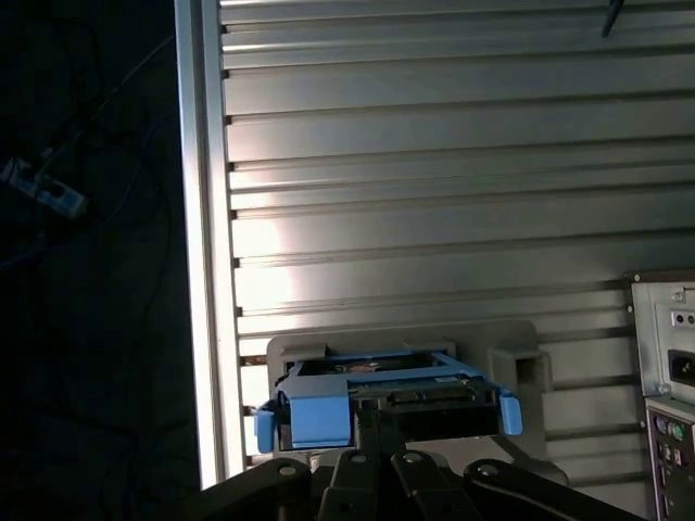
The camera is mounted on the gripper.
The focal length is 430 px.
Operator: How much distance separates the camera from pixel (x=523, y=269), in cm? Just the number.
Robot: 35.6
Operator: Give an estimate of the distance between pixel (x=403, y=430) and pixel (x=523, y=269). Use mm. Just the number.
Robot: 216
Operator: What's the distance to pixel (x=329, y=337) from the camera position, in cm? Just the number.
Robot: 34.5
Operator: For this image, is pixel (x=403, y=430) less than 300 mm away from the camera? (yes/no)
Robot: Yes
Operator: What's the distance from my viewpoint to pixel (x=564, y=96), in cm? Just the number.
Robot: 36.6
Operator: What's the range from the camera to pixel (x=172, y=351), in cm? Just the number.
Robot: 114.4
